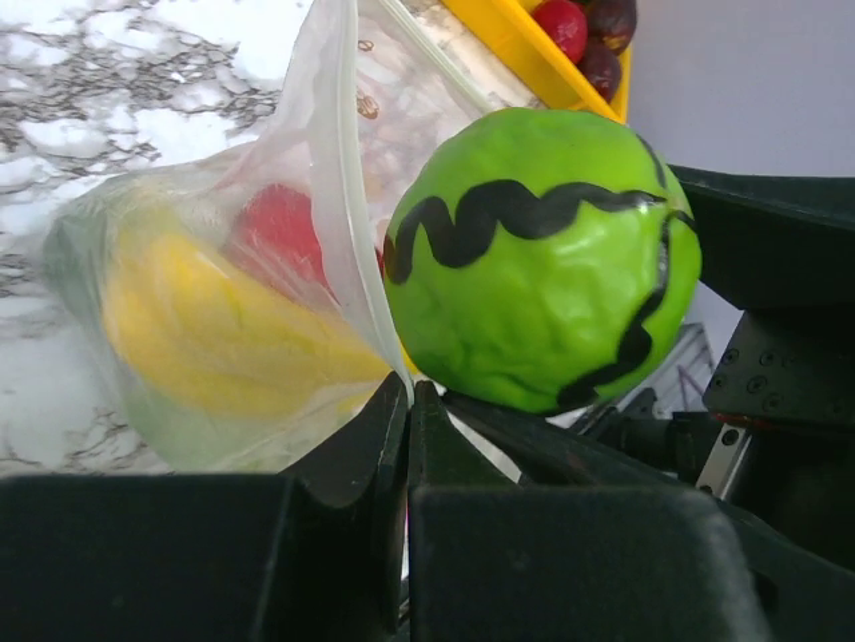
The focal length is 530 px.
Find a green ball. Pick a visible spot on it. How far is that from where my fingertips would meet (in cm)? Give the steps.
Where the fingertips would meet: pixel (408, 393), depth ≈ 14.9 cm
Green ball: pixel (541, 253), depth ≈ 10.5 cm
Ahead = object depth − fingertip depth = 10.5 − 14.9 = -4.4 cm
Right of the fingertips ≈ 2.8 cm
Down from the fingertips ≈ -3.4 cm
Total distance = √(ahead² + right² + down²) = √((-4.4)² + 2.8² + (-3.4)²) = 6.2 cm
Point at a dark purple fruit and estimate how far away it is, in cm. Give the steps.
Location: (601, 66)
Edges: (585, 52), (618, 85)
Size in pixels = √((618 − 585)² + (85 − 52)²) = 47 px
Real size ≈ 5.6 cm
Depth = focal length × real size ÷ size in pixels = 530 × 5.6 ÷ 47 = 63.1 cm
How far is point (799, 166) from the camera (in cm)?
68.2
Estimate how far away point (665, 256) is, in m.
0.109
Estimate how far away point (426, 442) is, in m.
0.095
